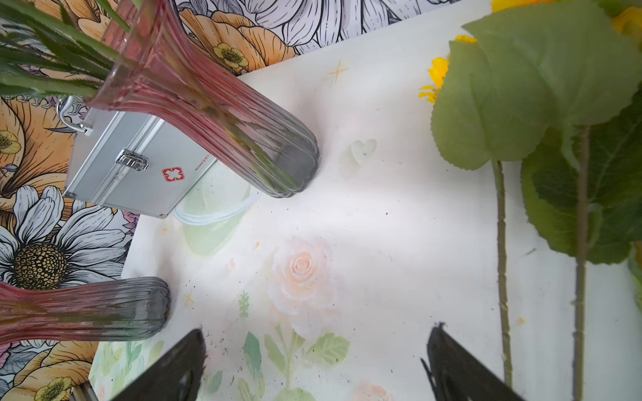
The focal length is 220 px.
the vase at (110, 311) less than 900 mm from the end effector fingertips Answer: yes
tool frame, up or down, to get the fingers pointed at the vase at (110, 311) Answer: down
